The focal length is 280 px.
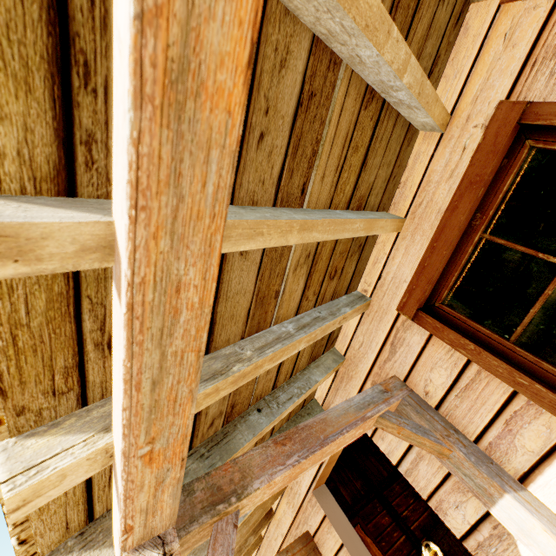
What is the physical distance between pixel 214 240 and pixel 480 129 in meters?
1.98

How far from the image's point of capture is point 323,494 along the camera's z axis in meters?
3.16

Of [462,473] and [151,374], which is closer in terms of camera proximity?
[151,374]

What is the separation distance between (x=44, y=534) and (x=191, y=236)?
1.37 meters

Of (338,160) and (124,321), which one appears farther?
(338,160)

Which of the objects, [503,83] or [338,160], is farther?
[503,83]

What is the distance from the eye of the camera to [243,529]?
118 inches

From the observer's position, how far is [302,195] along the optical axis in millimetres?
1296

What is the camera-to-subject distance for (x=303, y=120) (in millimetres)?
1086

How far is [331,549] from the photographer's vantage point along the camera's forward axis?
9.66 feet

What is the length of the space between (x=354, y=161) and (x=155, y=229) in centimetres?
132

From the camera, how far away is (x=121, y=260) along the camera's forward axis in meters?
0.51

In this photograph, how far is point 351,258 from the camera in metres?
2.10

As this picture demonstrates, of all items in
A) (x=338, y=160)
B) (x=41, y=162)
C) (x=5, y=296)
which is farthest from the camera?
(x=338, y=160)

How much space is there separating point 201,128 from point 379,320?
2.22 metres

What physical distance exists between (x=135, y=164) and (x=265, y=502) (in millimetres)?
4016

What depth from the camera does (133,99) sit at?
1.25 ft

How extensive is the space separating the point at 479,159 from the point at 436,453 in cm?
188

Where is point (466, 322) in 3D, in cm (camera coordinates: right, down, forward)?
(128, 30, 189)

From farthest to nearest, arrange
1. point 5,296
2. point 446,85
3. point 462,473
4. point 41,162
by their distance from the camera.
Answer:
point 446,85
point 462,473
point 5,296
point 41,162

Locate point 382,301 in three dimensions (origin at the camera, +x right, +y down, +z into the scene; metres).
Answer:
(0.87, 0.20, 2.31)

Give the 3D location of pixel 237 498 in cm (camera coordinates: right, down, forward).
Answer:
(-18, 96, 121)

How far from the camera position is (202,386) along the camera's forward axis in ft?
3.65
